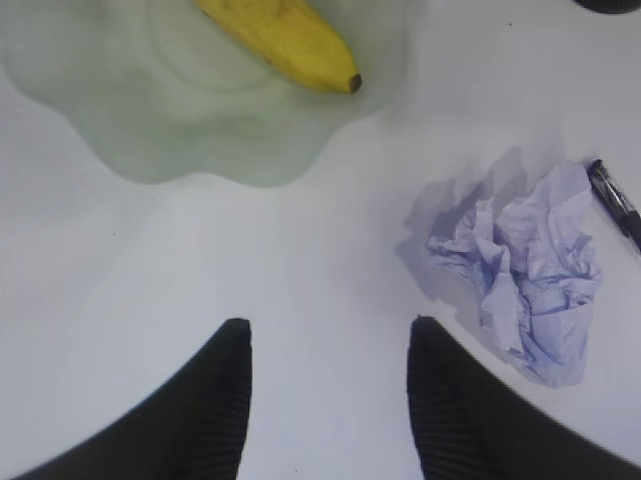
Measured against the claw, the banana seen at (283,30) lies left.
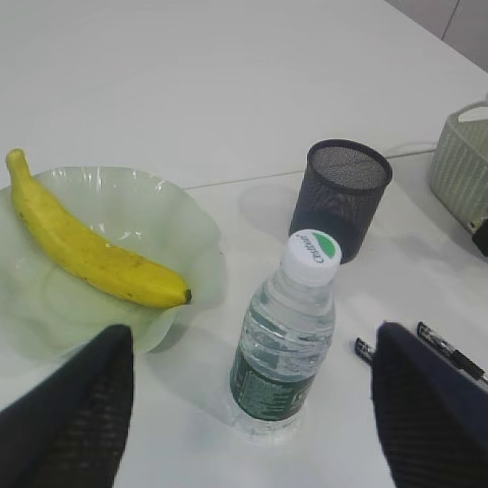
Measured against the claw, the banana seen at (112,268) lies left.
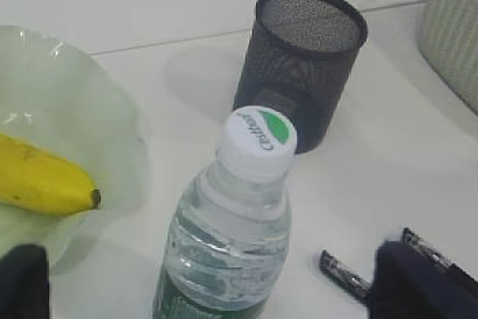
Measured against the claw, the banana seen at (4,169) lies left.
